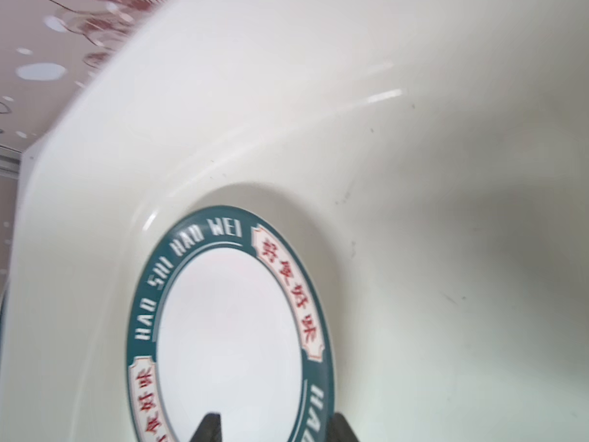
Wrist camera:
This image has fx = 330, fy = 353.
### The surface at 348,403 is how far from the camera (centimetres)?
15.5 centimetres

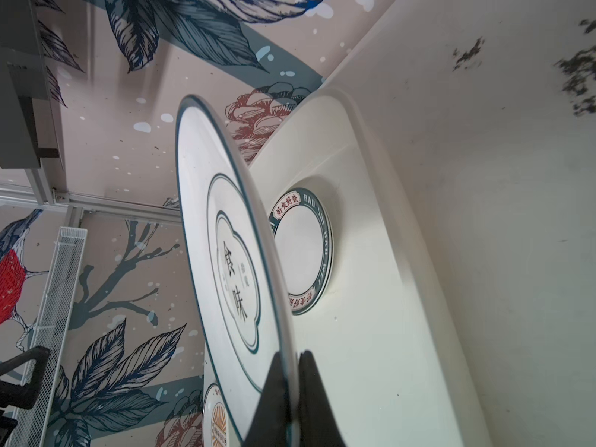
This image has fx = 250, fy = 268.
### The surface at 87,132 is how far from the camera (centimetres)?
50.1 centimetres

